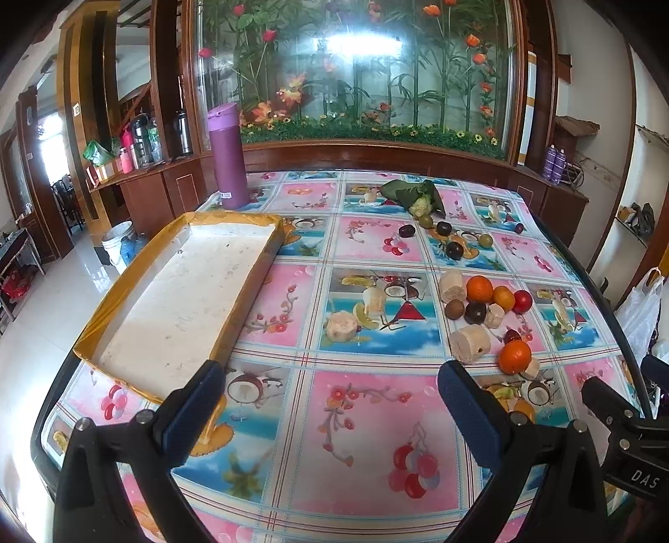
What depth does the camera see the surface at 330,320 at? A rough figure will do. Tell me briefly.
10 inches from the camera.
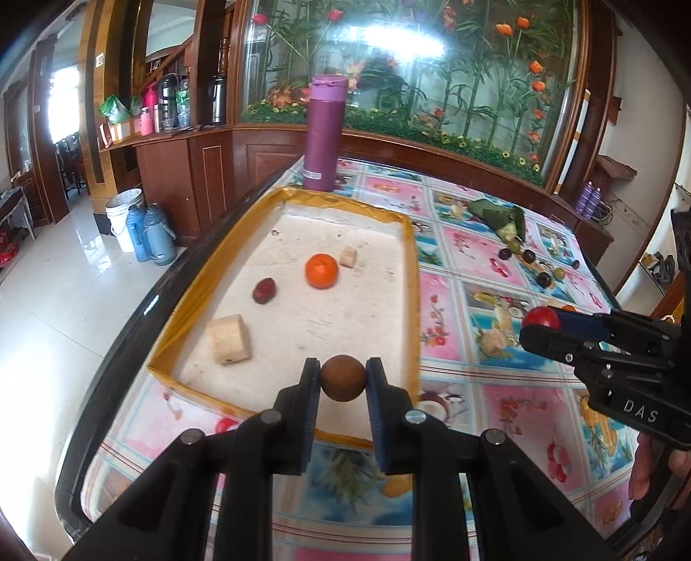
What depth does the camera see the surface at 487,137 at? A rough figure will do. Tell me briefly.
42 inches from the camera.
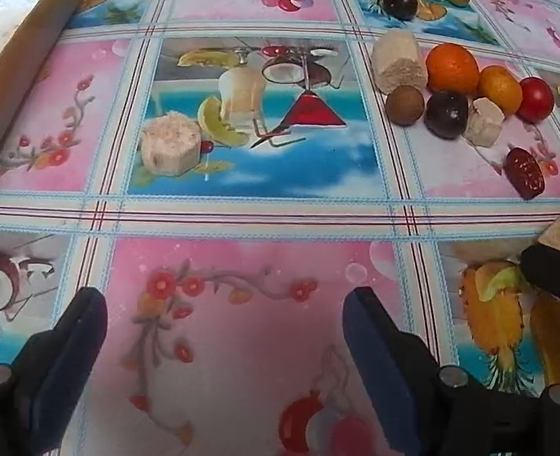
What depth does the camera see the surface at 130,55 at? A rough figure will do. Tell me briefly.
9 inches from the camera.
